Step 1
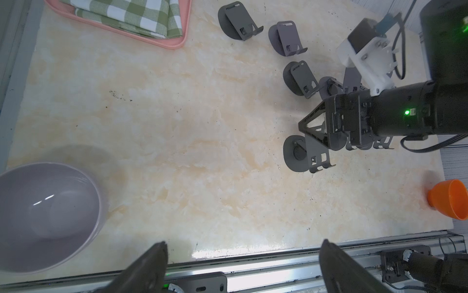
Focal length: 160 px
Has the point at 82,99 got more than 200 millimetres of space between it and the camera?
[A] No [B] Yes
[B]
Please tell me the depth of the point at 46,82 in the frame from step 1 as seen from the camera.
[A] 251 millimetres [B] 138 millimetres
[A]
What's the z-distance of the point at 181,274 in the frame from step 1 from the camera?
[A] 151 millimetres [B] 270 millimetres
[B]
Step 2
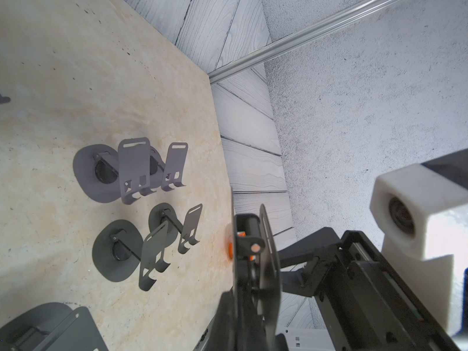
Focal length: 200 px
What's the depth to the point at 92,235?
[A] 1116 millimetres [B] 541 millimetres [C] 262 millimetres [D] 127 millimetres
[C]
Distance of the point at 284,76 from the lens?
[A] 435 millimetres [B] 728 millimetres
[B]
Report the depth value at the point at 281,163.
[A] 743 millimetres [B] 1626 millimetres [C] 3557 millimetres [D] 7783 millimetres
[A]
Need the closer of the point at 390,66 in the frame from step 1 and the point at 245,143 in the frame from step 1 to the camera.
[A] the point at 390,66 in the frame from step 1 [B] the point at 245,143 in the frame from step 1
[A]
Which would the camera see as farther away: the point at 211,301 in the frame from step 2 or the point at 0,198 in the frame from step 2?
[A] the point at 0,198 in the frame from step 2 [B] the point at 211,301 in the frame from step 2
[B]
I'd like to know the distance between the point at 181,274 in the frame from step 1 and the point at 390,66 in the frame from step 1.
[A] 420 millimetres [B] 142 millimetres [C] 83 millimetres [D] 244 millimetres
[A]
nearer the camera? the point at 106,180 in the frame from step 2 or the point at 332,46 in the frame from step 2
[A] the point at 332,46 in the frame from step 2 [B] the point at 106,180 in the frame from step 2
[B]
